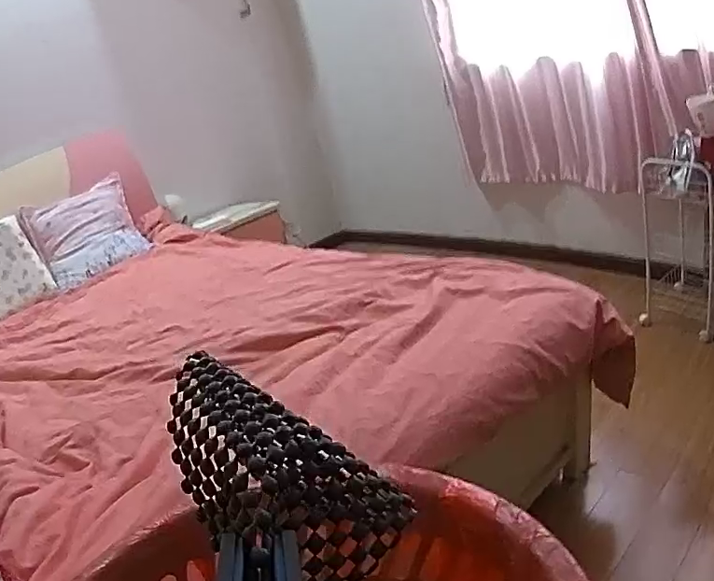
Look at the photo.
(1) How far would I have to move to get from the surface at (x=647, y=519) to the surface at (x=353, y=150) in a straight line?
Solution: about 242cm
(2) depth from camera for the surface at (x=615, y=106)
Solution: about 191cm
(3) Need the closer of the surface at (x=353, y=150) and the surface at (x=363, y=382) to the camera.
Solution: the surface at (x=363, y=382)
